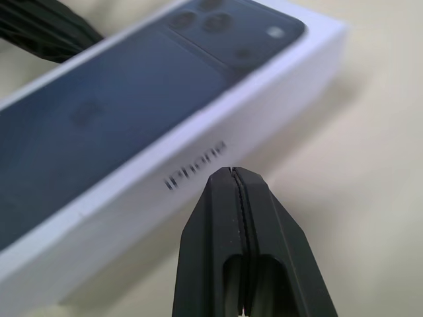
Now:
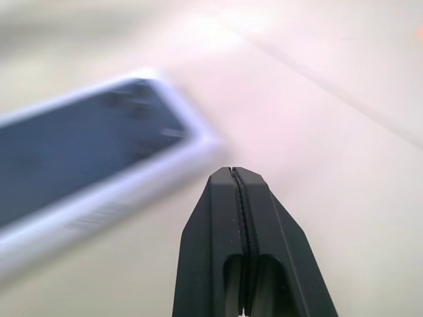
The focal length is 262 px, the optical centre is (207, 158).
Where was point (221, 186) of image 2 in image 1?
on the gripper
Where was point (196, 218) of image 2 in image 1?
on the gripper
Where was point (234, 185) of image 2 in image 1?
on the gripper
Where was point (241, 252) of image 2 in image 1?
on the gripper
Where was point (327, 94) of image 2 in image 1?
out of view
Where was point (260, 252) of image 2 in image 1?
on the gripper
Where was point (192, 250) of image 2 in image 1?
on the gripper
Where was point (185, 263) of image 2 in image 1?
on the gripper
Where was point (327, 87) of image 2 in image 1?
out of view
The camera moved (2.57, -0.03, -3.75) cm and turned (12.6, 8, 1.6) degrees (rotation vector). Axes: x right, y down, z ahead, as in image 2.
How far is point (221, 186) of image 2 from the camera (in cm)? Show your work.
Same point in image 1: it moves with the camera, so can't triangulate
Depth ~ 7.6 cm
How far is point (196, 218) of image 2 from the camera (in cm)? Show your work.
Same point in image 1: it moves with the camera, so can't triangulate
Depth ~ 7.0 cm
